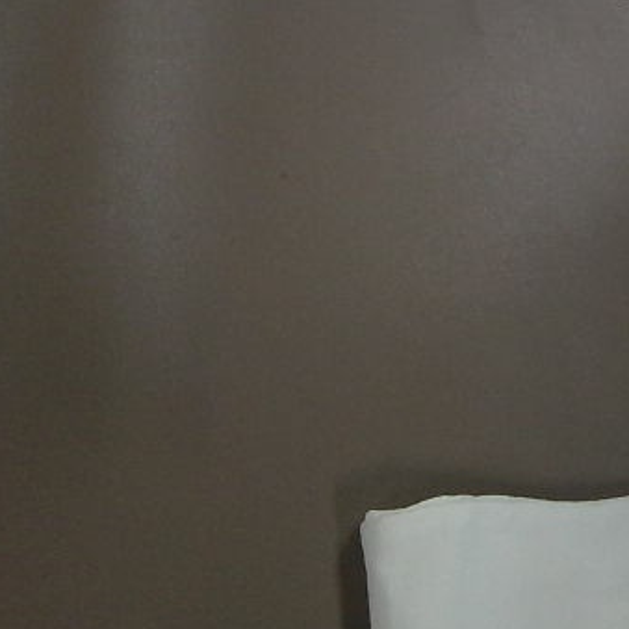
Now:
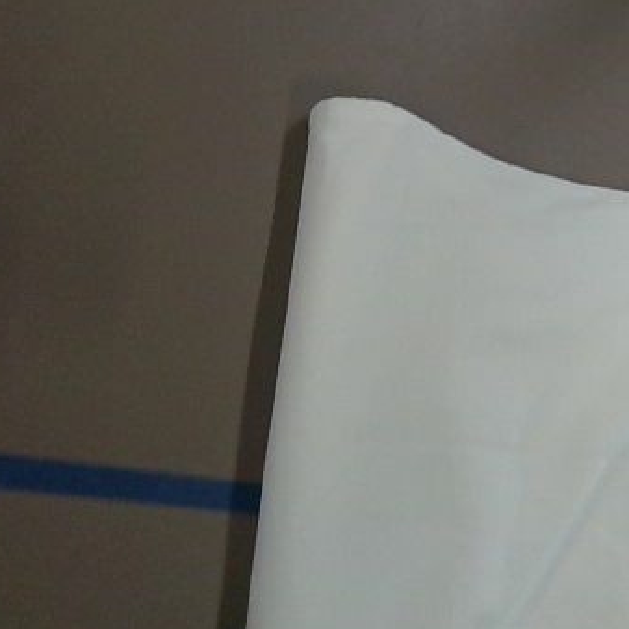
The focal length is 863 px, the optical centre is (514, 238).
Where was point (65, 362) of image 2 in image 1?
out of view
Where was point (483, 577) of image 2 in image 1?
out of view
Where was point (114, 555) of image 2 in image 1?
out of view
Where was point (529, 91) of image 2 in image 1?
out of view
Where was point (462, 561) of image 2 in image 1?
out of view
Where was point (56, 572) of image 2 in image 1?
out of view
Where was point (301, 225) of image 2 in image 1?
out of view
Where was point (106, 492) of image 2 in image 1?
out of view
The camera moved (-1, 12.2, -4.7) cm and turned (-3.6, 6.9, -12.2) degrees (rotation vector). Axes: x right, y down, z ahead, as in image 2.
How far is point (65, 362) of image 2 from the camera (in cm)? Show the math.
In image 1: out of view, so can't triangulate
Depth by eye ≈ 26.5 cm
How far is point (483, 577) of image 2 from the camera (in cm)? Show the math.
In image 1: out of view, so can't triangulate
Depth by eye ≈ 31.9 cm
